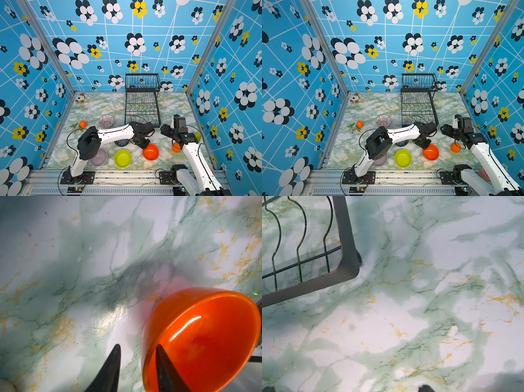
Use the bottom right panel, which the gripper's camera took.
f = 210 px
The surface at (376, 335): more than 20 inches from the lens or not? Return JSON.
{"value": false}
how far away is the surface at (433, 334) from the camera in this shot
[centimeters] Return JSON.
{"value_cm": 21.8}
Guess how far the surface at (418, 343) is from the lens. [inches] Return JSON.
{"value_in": 8.6}
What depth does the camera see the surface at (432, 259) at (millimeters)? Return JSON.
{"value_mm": 222}
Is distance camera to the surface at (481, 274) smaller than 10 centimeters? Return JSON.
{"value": false}
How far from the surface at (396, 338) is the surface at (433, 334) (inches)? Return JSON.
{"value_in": 1.4}
